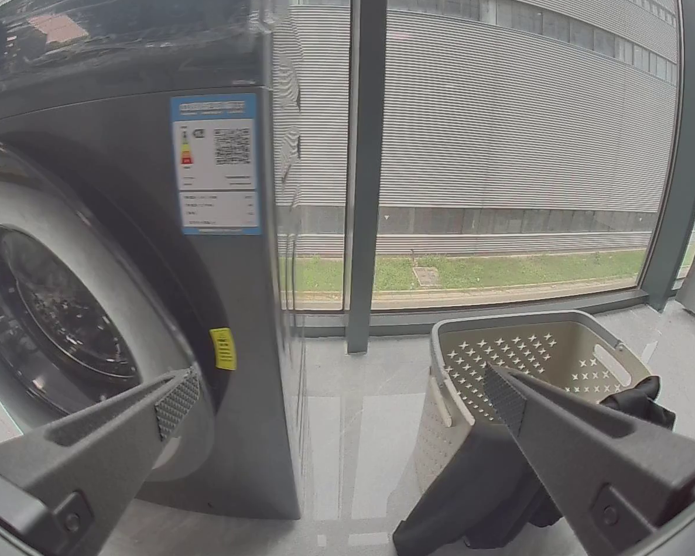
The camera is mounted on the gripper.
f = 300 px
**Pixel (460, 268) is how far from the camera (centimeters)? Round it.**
104cm

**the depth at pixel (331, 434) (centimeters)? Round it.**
71cm

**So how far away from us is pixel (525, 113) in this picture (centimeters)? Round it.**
78cm

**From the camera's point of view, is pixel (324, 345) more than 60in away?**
no

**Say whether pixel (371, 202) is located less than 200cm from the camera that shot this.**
yes

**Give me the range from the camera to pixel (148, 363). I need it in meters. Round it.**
0.24m

